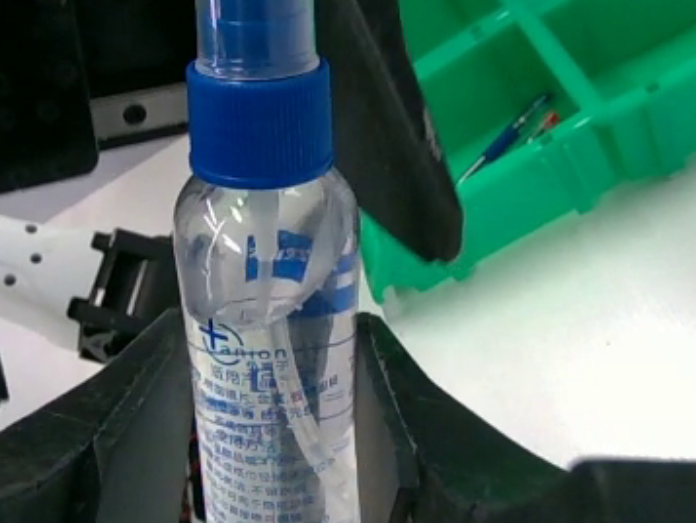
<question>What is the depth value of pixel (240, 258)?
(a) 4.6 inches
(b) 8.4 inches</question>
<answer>a</answer>
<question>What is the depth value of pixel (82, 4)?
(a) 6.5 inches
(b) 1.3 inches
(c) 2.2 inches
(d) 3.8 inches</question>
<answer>a</answer>
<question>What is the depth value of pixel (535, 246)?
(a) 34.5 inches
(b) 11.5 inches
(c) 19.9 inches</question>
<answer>c</answer>
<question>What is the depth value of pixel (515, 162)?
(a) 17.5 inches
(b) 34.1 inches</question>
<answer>a</answer>
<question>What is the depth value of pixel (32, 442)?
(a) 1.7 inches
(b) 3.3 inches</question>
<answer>b</answer>
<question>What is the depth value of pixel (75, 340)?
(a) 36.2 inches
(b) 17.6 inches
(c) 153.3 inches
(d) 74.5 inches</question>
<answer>b</answer>
